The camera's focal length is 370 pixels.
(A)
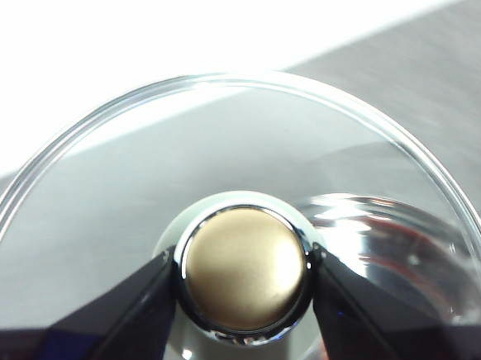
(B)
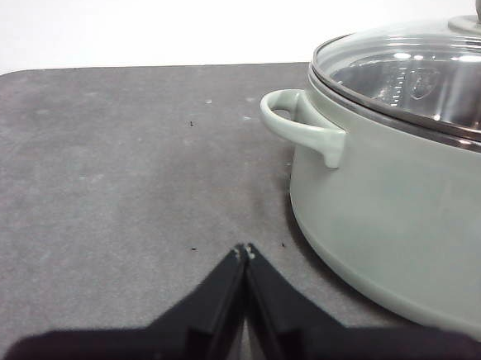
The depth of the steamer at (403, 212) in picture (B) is 19.8 cm.
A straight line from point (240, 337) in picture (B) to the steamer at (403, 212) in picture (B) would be 11.3 cm long.
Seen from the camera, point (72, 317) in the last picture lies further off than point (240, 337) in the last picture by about 11.5 cm.
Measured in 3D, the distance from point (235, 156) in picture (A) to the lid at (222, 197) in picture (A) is 50.8 cm.
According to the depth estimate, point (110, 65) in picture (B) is 72.4 cm from the camera.
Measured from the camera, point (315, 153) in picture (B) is 23.9 cm away.
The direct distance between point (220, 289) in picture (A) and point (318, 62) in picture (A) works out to 71.1 cm.
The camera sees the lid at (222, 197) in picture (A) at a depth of 12.3 cm.
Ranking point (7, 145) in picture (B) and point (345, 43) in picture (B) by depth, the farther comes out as point (7, 145) in picture (B).
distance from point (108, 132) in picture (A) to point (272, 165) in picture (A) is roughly 34.0 cm
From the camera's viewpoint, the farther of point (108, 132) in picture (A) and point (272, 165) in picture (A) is point (108, 132) in picture (A).
